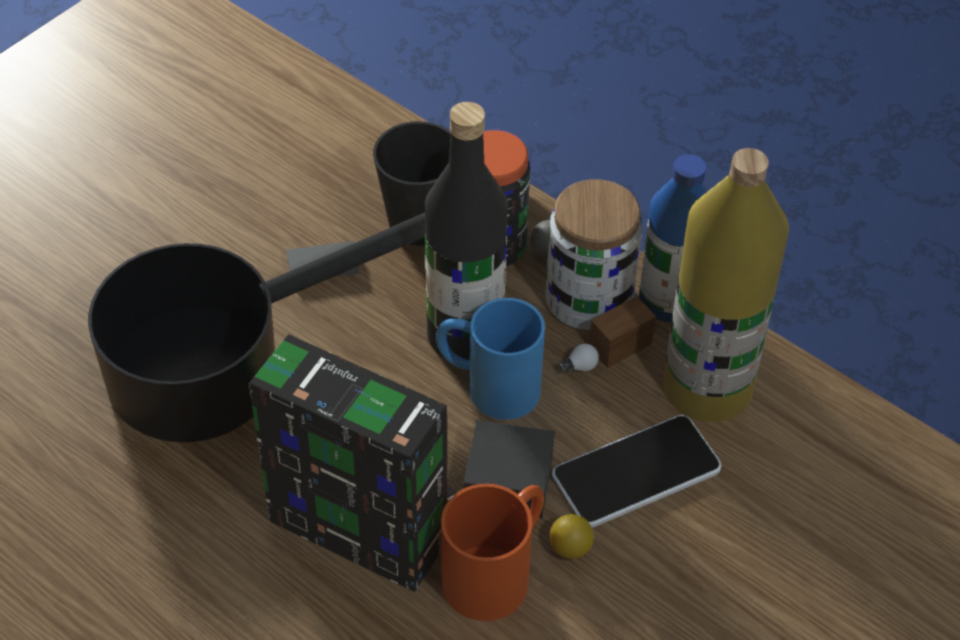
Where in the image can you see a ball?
(571,536)

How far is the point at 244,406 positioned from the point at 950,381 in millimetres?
1230

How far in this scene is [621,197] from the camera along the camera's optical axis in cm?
167.0

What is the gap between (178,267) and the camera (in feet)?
5.573

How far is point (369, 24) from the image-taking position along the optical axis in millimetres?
2953

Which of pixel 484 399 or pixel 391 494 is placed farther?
pixel 484 399

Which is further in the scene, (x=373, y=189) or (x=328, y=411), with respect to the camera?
(x=373, y=189)

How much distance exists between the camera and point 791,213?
2.690 meters

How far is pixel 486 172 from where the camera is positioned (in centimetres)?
155.3

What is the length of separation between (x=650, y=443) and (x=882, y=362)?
37.90 inches

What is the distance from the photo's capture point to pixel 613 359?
5.591 ft

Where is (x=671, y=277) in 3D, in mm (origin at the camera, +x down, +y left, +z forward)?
(-41, -186, 1695)

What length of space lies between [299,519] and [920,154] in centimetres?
155.5

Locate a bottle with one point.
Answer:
(725, 293)

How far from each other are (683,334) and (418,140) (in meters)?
0.370

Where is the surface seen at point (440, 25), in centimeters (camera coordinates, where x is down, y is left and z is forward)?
(-49.9, 6.7, 295.4)

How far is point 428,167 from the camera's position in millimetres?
1809

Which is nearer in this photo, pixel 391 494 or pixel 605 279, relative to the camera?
pixel 391 494

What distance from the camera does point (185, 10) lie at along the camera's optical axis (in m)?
2.034
